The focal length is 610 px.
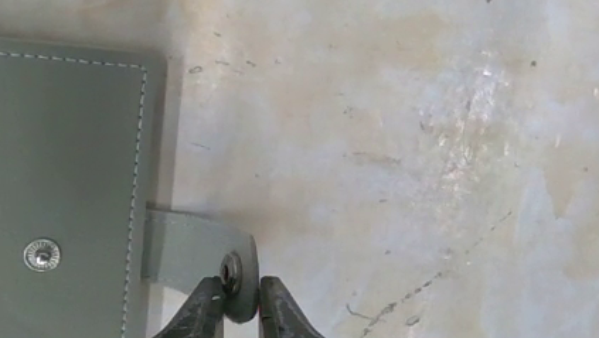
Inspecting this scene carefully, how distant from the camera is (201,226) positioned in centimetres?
16.4

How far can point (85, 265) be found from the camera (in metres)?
0.153

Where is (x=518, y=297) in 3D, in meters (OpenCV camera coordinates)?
(0.061, 0.036, 0.173)

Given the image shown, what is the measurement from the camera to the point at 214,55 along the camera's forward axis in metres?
0.159

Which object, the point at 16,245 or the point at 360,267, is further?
the point at 360,267

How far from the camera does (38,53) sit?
0.137 metres

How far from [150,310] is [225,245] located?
33 millimetres

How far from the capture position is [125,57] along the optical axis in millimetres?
147

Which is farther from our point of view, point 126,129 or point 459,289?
point 459,289

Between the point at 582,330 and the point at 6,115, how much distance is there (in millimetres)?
163

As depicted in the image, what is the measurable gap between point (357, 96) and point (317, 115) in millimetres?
11

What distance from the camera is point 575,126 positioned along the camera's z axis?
6.46 inches

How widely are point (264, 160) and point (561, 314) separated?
9.4cm

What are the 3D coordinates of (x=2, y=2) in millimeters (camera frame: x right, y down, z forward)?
(-77, -43, 155)

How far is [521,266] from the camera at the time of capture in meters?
0.171

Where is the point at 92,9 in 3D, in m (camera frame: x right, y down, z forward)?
(-0.053, -0.041, 0.156)

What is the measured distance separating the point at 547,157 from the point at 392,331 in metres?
0.063

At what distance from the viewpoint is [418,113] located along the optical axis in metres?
0.163

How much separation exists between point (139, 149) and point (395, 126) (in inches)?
2.61

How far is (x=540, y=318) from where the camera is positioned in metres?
0.175

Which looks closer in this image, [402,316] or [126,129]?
[126,129]
